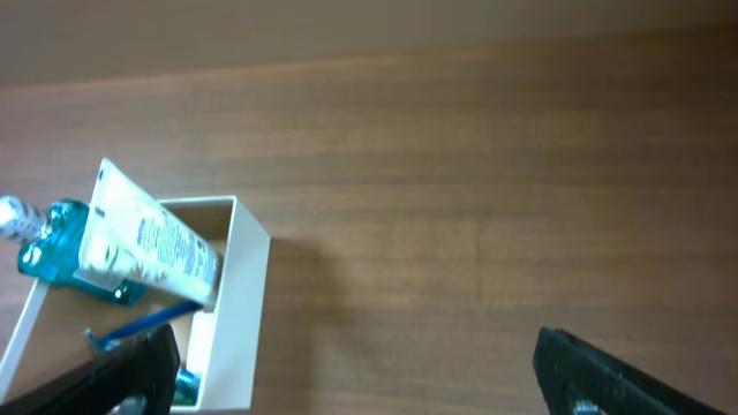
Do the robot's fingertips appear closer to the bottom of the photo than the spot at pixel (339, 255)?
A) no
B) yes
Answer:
B) yes
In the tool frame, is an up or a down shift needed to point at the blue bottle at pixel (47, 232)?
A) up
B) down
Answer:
B) down
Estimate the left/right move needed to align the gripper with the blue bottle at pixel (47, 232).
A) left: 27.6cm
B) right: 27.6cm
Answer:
A) left: 27.6cm
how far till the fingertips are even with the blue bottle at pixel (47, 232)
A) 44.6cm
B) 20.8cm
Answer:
B) 20.8cm
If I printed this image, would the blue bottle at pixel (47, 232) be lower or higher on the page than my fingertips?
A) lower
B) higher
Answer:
B) higher
